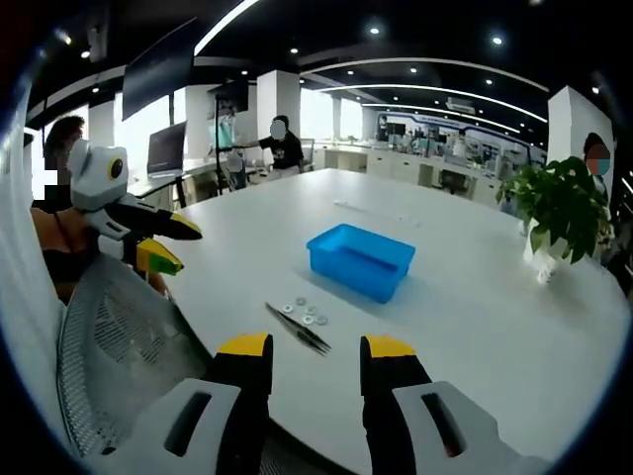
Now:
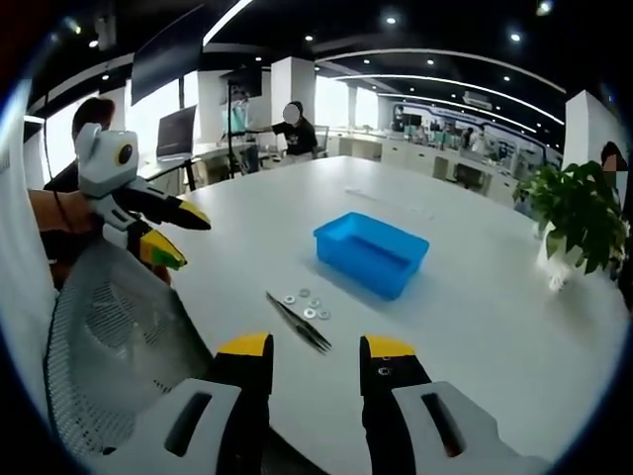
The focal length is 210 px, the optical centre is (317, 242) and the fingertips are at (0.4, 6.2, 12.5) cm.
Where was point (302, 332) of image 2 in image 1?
[302, 338]
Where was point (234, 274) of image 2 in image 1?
[231, 285]
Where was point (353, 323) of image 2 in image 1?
[349, 326]
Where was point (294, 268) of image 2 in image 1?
[287, 278]
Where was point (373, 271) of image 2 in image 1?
[364, 278]
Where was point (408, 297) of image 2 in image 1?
[399, 300]
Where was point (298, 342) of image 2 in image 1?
[298, 346]
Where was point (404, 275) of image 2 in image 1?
[393, 280]
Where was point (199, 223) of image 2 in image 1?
[191, 232]
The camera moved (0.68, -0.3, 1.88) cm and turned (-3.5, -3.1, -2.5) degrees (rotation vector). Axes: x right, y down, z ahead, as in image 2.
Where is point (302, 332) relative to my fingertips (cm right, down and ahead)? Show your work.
In image 1: (302, 338)
Lens distortion: too large to triangulate
Depth by eye ≈ 24.0 cm
Right of the camera ≈ -1.9 cm
Down from the camera ≈ 11.0 cm
Offset = (right, down, depth) - fingertips = (-1.9, 11.0, 24.0) - (0.4, 6.2, 12.5) = (-2.3, 4.8, 11.5) cm
Is that point where the fingertips would close? no
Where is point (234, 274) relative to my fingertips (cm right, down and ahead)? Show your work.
In image 1: (231, 285)
Lens distortion: too large to triangulate
Depth by eye ≈ 32.4 cm
Right of the camera ≈ -13.6 cm
Down from the camera ≈ 5.3 cm
Offset = (right, down, depth) - fingertips = (-13.6, 5.3, 32.4) - (0.4, 6.2, 12.5) = (-14.0, -0.9, 19.9) cm
Is that point where the fingertips would close? no
